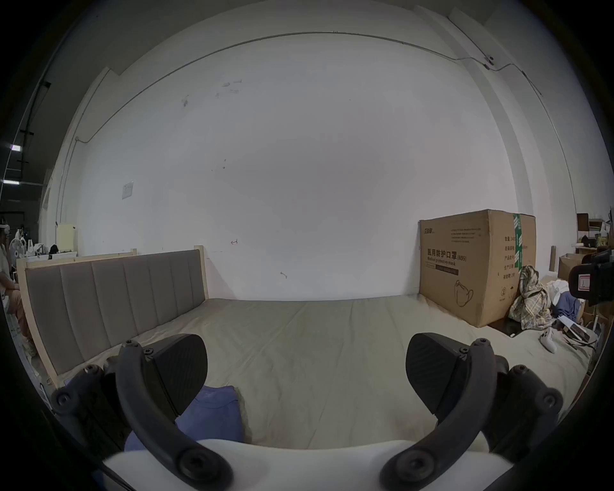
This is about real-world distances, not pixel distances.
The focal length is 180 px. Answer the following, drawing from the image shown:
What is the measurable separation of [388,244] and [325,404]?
3.267 feet

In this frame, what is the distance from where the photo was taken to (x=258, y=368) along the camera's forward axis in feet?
1.513

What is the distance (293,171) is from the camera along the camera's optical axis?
1119 mm

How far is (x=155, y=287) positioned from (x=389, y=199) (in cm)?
144.5

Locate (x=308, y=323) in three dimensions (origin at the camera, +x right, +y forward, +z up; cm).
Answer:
(0.3, 79.0, -35.7)

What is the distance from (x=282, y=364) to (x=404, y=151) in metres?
1.409

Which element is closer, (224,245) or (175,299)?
(175,299)

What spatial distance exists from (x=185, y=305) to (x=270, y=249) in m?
0.654

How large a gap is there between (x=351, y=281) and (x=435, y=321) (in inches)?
22.57

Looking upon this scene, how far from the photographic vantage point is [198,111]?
1154mm

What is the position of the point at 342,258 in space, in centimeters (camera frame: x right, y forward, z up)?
(22.3, 112.1, -7.5)

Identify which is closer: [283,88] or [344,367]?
[344,367]

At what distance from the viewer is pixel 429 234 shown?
0.965 metres

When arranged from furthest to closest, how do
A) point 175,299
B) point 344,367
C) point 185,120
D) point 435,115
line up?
point 185,120, point 435,115, point 175,299, point 344,367

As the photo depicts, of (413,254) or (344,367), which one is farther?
(413,254)

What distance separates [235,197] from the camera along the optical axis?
3.792 ft

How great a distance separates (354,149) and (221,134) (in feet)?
3.336

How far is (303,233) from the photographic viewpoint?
113.3 centimetres

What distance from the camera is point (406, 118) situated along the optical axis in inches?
40.52

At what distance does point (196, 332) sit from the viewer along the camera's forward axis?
0.644 metres

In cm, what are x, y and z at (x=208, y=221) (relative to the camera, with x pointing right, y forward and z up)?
(-71.9, 117.8, 18.0)

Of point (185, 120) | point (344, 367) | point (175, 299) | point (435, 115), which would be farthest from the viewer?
point (185, 120)

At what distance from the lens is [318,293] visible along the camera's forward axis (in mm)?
1141
